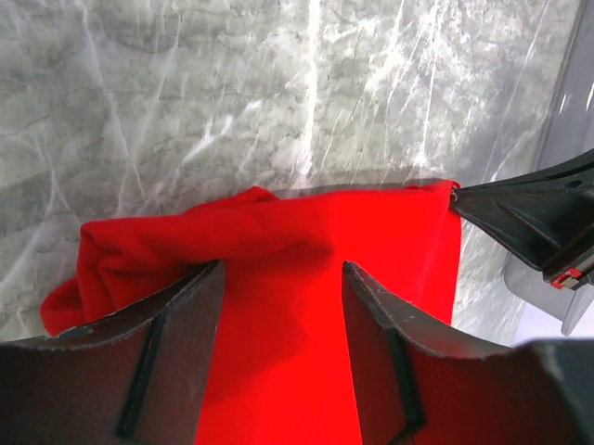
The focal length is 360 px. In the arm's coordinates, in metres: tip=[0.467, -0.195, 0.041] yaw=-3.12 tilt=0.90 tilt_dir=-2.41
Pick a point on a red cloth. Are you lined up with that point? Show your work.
Red cloth: pixel (279, 388)
Spot straight below the gripper: (258, 256)
Error right in the picture ≈ 0.012 m
Error up in the picture ≈ -0.083 m
Picture right, in the arm's axes = (cos(yaw), sin(yaw)) = (cos(-3.12), sin(-3.12)) = (-1.000, -0.022)
Picture up, in the arm's axes = (-sin(yaw), cos(yaw)) = (0.022, -1.000)
Move = error right × picture right + error up × picture up = 0.012 × (-1.000, -0.022) + (-0.083) × (0.022, -1.000) = (-0.014, 0.083) m
New position = tip + move = (0.467, -0.195) + (-0.014, 0.083) = (0.453, -0.112) m
Length of the move = √((-0.014)² + 0.083²) = 0.084 m
Lined up (within 0.02 m)? 0.084 ≥ 0.02, so no
